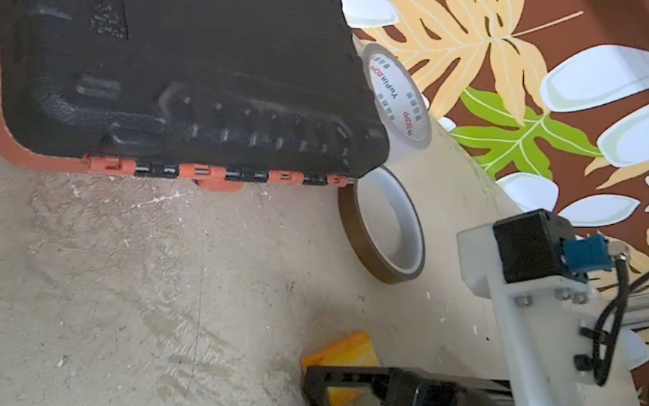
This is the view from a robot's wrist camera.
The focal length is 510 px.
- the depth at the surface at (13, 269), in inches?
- Approx. 8 in.
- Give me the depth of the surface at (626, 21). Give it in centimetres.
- Approx. 58 cm.
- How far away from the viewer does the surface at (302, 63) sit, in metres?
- Approx. 0.32 m.
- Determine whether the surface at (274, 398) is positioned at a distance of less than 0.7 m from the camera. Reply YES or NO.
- YES.
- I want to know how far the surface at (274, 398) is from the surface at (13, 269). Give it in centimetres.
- Approx. 16 cm.
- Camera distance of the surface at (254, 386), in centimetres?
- Approx. 29 cm.
